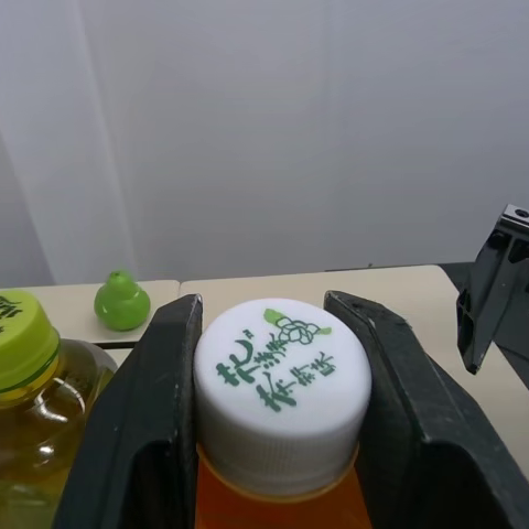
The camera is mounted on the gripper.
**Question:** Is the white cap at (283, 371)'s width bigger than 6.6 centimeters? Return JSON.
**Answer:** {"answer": false}

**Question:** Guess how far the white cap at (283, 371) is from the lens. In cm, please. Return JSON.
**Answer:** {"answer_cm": 7.1}

